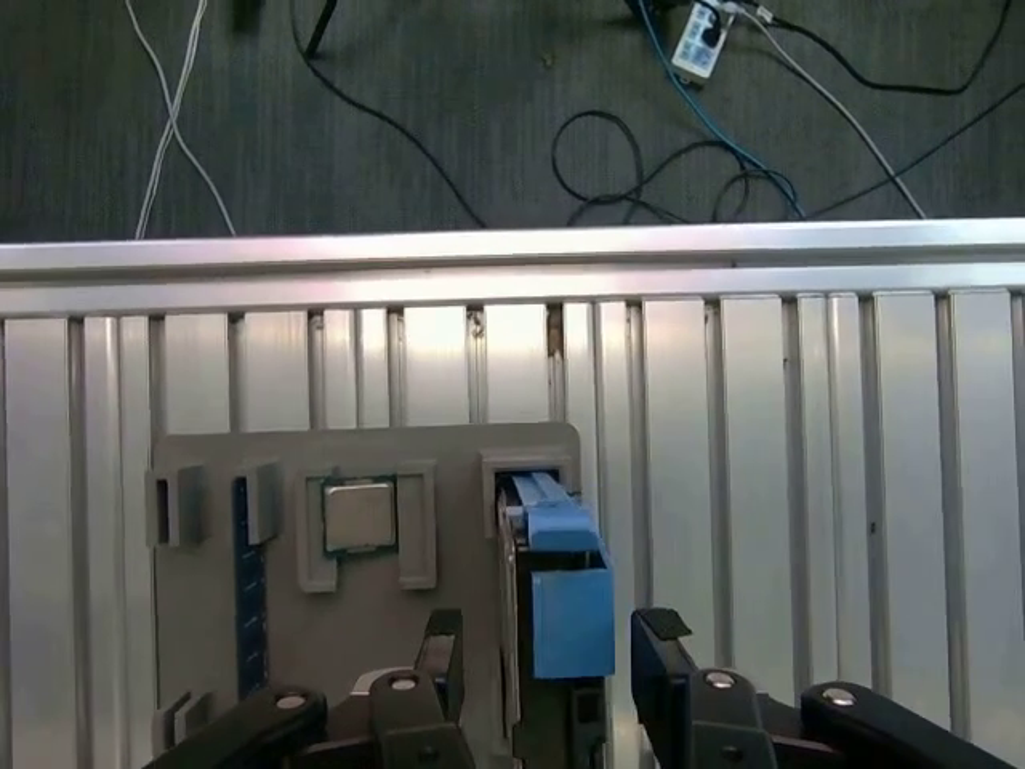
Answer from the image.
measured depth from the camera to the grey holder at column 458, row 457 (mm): 308
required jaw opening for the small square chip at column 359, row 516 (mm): 32
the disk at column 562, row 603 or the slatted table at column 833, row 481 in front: disk
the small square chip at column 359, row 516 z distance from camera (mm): 297
